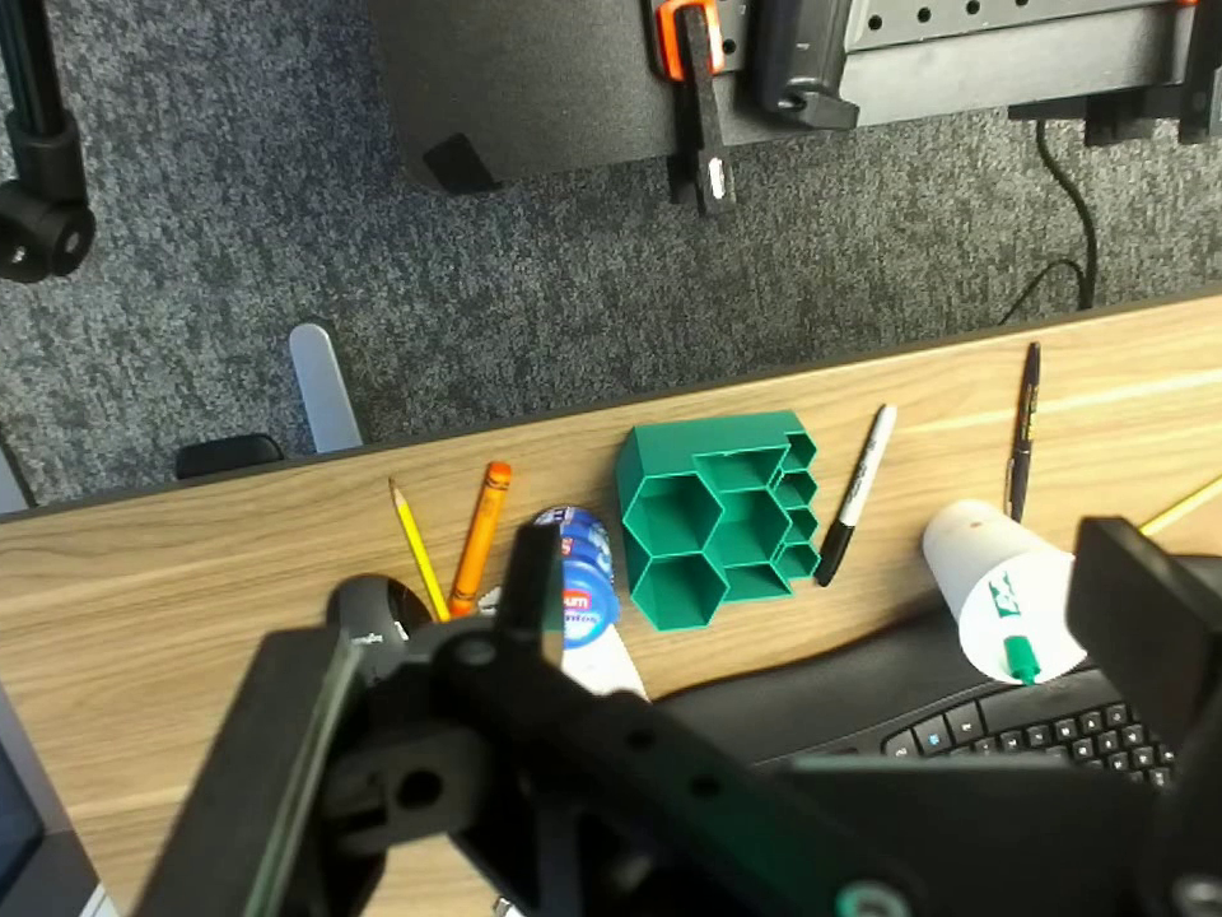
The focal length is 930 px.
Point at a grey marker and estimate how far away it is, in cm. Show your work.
Position in the image: (862, 484)
Edges: (818, 583), (893, 406)
Size in the image = sqrt((893 - 818)^2 + (583 - 406)^2) = 192 px
Real size: about 13.6 cm
Distance from the camera = focal length * real size / size in the image = 930 * 13.6 / 192 = 65.9 cm
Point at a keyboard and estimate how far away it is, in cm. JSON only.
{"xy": [817, 694], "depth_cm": 66.3}
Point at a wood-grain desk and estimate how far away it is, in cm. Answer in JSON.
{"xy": [155, 572], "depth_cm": 62.7}
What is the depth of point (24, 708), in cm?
66.1
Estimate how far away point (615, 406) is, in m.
0.617
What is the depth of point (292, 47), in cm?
118.6
